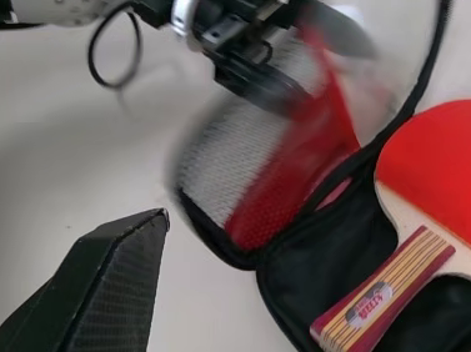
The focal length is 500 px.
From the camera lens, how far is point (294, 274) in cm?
29.0

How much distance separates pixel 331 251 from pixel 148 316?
218mm

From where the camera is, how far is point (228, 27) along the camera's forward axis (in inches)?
12.09

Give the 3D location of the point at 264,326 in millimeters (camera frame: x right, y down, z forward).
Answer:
(17, 89, 289)

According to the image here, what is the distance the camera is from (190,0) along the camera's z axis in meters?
0.310

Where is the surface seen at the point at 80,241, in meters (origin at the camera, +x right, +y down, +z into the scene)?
(-0.025, 0.011, 0.082)

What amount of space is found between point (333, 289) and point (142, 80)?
0.854 ft

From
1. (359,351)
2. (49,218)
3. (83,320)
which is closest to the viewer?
(83,320)

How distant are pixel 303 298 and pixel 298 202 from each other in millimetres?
60

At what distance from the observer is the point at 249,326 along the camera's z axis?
0.950ft

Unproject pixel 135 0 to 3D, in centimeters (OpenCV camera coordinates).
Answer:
(-6.6, -11.8, 33.7)

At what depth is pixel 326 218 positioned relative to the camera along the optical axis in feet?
1.022

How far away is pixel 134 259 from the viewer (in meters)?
0.085

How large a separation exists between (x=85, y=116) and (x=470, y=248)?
1.025ft

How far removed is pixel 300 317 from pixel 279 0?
0.646 feet

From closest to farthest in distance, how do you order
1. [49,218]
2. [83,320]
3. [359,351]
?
[83,320], [359,351], [49,218]

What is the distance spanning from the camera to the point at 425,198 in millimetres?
304

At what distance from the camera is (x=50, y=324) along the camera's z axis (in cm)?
6.5

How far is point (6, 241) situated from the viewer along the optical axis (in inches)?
13.80

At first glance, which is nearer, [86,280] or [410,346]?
[86,280]

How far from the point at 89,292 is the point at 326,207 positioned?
25.9cm

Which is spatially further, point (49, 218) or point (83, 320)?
point (49, 218)

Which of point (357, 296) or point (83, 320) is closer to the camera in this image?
point (83, 320)
